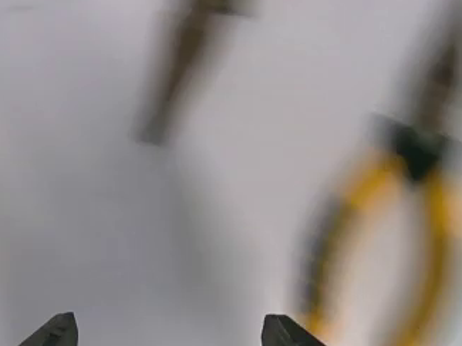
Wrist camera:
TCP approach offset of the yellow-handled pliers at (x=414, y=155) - 4.1 inches.
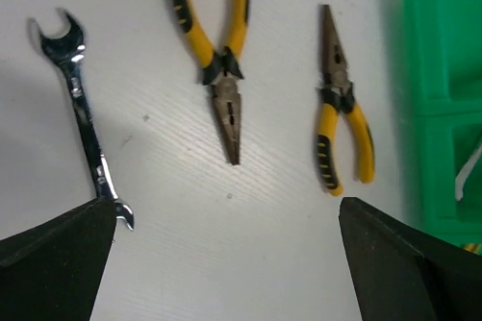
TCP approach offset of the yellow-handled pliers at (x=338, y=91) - 6.7 inches.
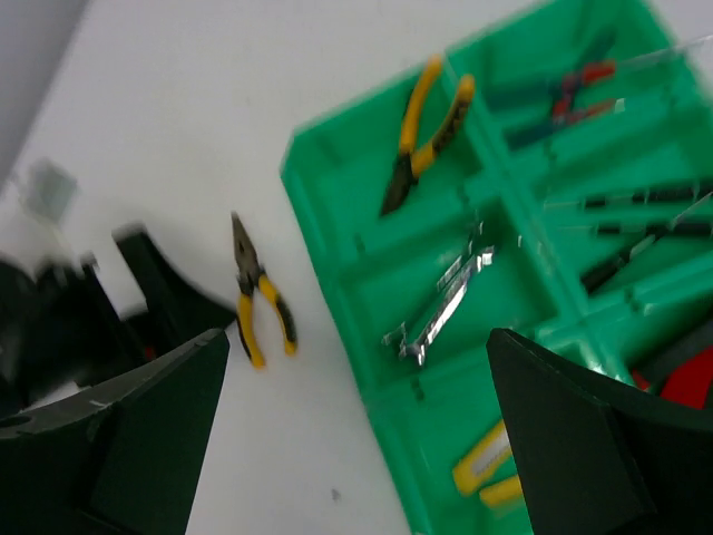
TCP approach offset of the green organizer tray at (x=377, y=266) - 7.1 inches.
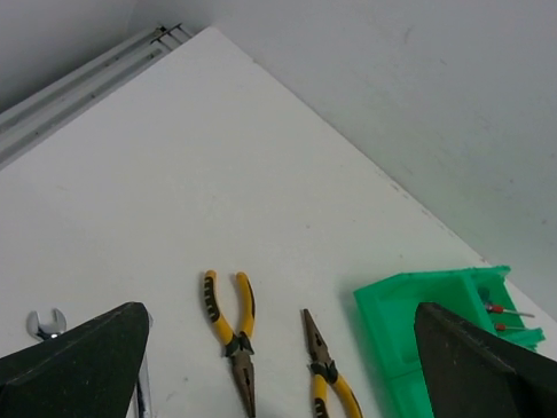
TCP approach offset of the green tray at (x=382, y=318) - 8.7 inches.
